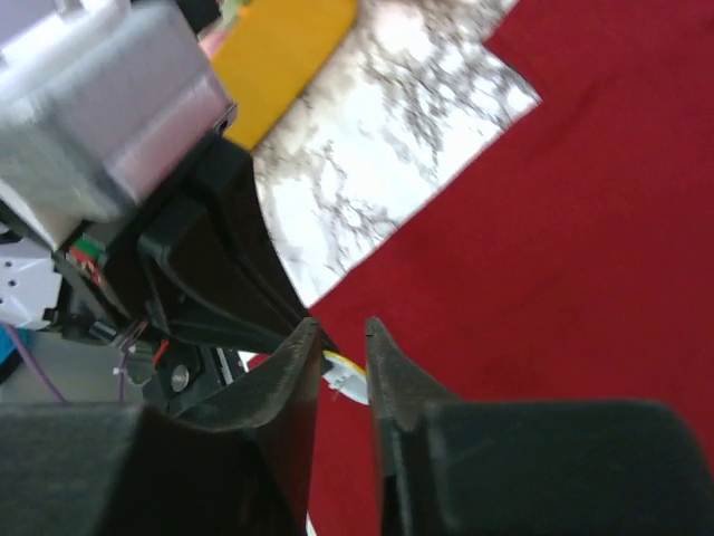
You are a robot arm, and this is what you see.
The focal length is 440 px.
- Less than 200 millimetres from the camera: is that where point (184, 373) is?
(A) Yes (B) No
- B
- How far is point (626, 195) from me, looking through this camera?
(A) 298 millimetres (B) 450 millimetres
- A
- Which one is farther, camera-wise: point (413, 136) or point (49, 337)?
(A) point (413, 136) (B) point (49, 337)
- B
- Depth check: which is nearer the camera, point (406, 66) or point (85, 271)?
(A) point (406, 66) (B) point (85, 271)
- B
- Camera distance of point (490, 367)?
(A) 548 millimetres (B) 320 millimetres
- B
